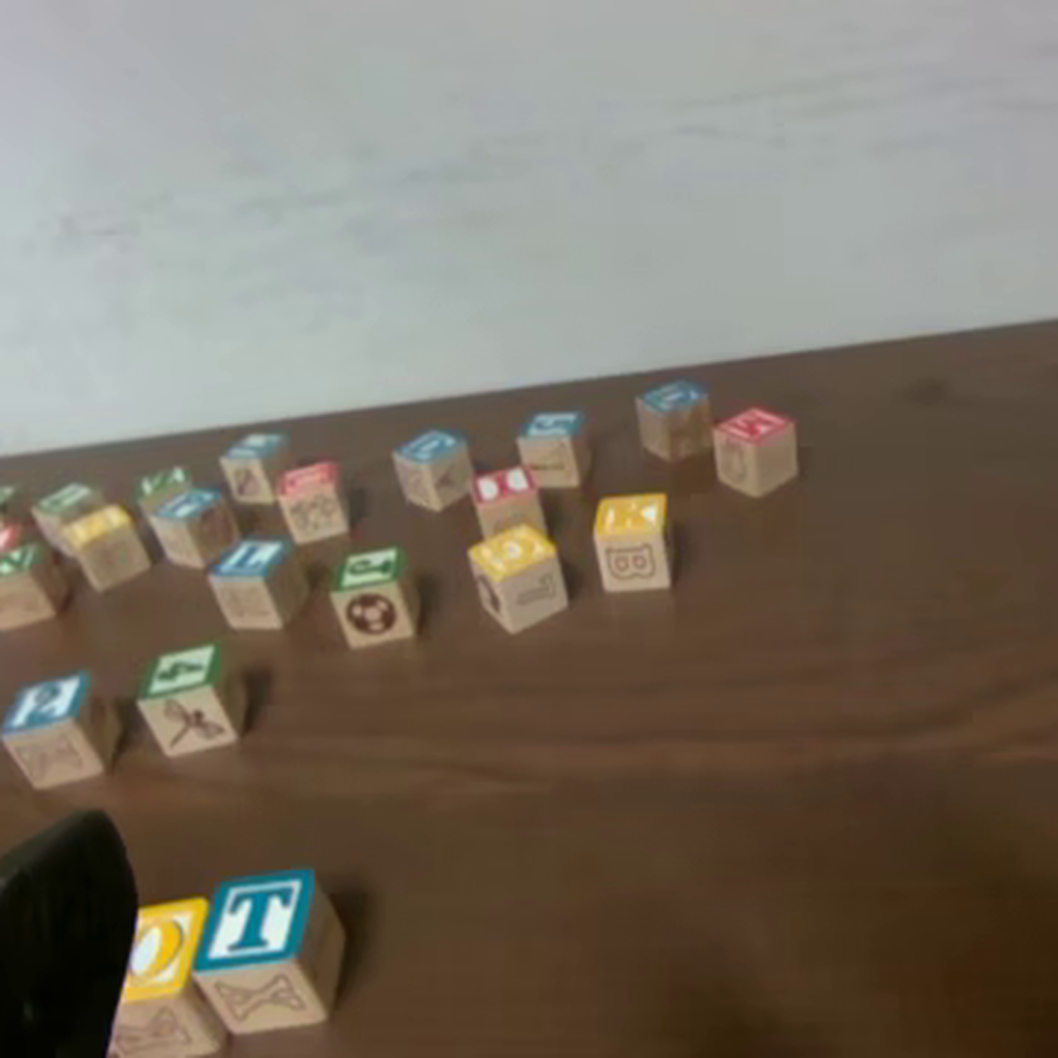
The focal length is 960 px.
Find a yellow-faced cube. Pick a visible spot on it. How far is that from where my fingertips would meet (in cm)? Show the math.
Where the fingertips would meet: at (585, 875), depth ≈ 9.5 cm
Yellow-faced cube: at (633, 515), depth ≈ 41.5 cm
Ahead = object depth - fingertip depth = 41.5 - 9.5 = 32.0 cm
Right of the fingertips ≈ 2.0 cm
Down from the fingertips ≈ -3.9 cm
Total distance = √(ahead² + right² + down²) = √(32.0² + 2.0² + (-3.9)²) = 32.3 cm
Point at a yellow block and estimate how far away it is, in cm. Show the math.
Position in the image: (174, 930)
Opposite edges: (155, 998), (174, 903)
Apparent size = √((174 - 155)² + (998 - 903)²) = 97 px
Real size ≈ 2.7 cm
Depth = focal length · real size / apparent size = 960 · 2.7 / 97 = 26.7 cm
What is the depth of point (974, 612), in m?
0.370
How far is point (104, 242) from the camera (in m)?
0.602
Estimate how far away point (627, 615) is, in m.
0.406
